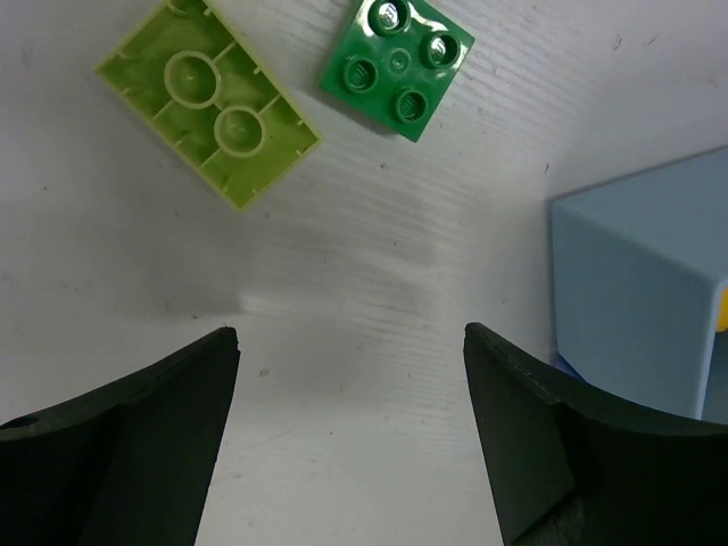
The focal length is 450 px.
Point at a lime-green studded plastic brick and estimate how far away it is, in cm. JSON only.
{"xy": [183, 71], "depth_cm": 10.9}
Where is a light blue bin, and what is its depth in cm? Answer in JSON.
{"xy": [640, 239], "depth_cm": 12.5}
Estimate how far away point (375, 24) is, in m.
0.111
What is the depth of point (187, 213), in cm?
14.4
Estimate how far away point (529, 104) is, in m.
0.149
